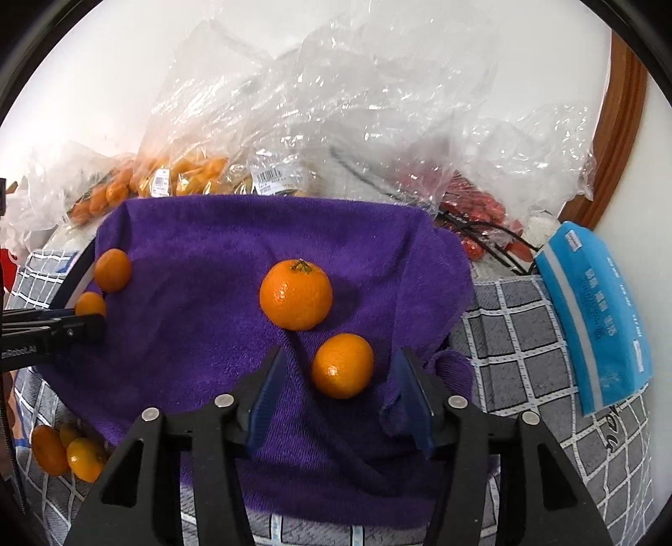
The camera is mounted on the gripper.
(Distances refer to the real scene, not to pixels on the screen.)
Find the distance between the spot at pixel (179,448) and the spot at pixel (441,355).
Answer:
12 centimetres.
Depth estimate for the spot at pixel (143,316), please.
Answer:
16 centimetres.
What's the camera's distance to the spot at pixel (195,328)?
Answer:
16 centimetres.
How far away from the viewer does the spot at pixel (246,407) sit?
Answer:
7 centimetres.
From this vantage point, how far off is the spot at pixel (212,337)?
Answer:
15 centimetres.
